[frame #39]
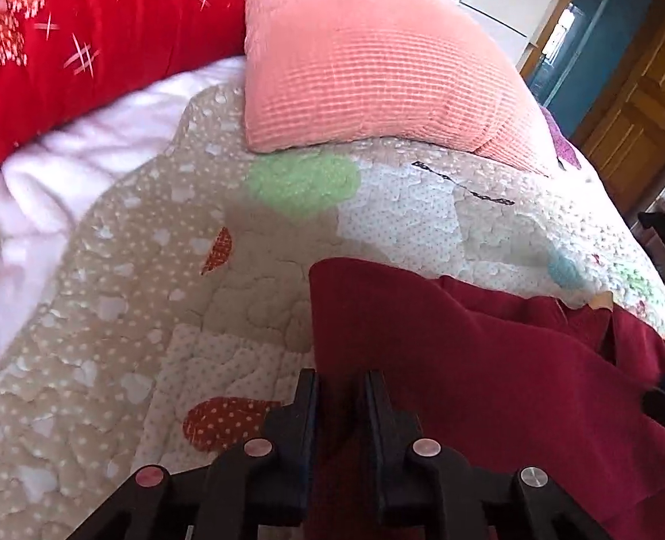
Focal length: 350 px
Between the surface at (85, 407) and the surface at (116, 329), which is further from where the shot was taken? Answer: the surface at (116, 329)
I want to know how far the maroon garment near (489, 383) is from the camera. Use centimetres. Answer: approx. 15 centimetres
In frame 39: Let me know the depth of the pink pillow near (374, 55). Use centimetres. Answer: approx. 27 centimetres
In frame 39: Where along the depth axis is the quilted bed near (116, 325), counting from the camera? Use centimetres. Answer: approx. 14 centimetres
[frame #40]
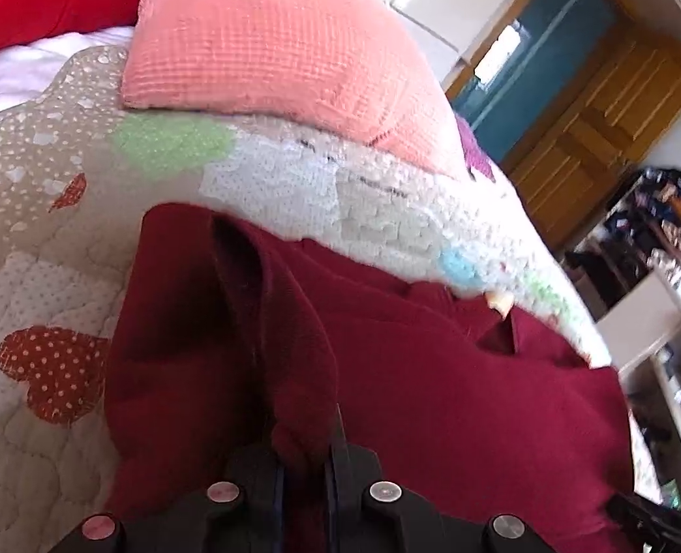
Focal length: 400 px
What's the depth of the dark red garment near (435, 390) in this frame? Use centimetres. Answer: approx. 17 centimetres
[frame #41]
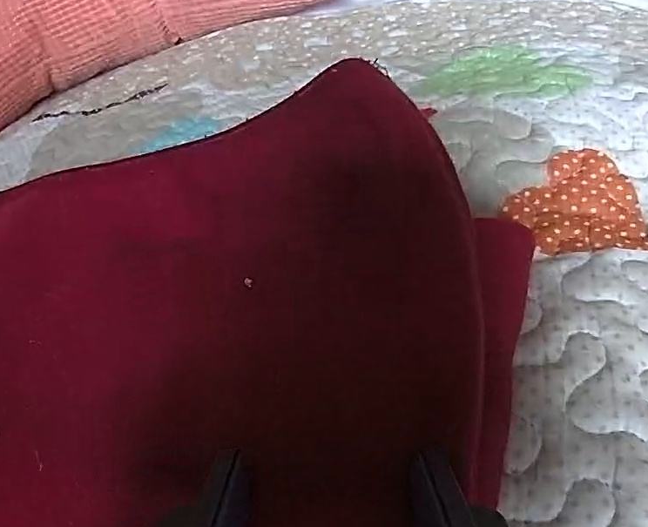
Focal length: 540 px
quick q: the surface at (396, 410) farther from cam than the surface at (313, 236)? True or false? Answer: false
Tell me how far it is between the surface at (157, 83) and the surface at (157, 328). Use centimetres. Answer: approx. 26 centimetres
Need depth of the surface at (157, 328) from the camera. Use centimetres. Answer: approx. 15 centimetres
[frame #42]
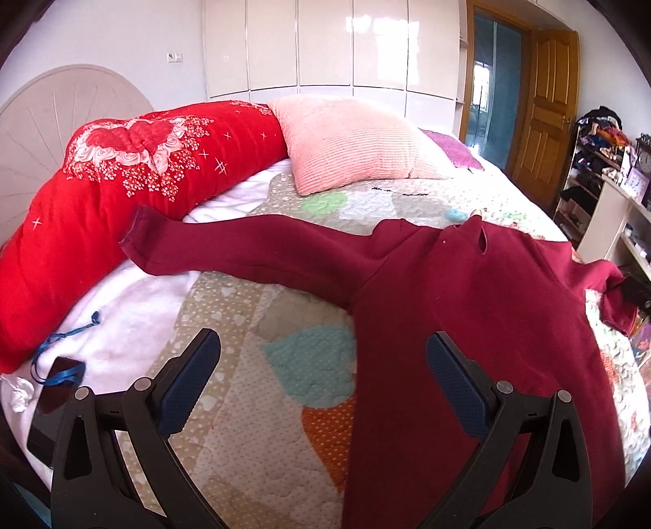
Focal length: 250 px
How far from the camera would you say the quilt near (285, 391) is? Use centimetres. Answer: approx. 19 centimetres
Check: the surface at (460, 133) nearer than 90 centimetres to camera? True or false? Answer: false
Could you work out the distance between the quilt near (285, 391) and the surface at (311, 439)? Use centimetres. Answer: approx. 5 centimetres
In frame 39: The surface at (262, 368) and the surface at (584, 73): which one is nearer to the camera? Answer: the surface at (262, 368)
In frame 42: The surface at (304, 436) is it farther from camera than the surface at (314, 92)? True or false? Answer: false
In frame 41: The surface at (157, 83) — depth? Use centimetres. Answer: approx. 35 centimetres
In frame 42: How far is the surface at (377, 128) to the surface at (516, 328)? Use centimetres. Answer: approx. 46 centimetres
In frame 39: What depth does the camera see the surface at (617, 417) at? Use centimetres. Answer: approx. 16 centimetres
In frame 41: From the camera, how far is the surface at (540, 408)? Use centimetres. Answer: approx. 14 centimetres
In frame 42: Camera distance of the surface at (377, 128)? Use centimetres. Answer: approx. 47 centimetres
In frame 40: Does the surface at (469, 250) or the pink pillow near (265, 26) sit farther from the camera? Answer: the surface at (469, 250)
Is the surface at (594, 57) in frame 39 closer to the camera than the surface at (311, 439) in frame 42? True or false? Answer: false
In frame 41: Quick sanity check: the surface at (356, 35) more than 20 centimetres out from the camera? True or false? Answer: true
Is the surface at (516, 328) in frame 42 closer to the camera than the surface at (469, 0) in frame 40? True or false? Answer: true
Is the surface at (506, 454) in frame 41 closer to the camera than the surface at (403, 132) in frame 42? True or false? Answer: true
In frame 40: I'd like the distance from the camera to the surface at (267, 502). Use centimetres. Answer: approx. 7 centimetres
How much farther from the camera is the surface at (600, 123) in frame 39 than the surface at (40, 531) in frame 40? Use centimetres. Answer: 207 centimetres
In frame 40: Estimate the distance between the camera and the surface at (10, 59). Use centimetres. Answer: approx. 22 centimetres
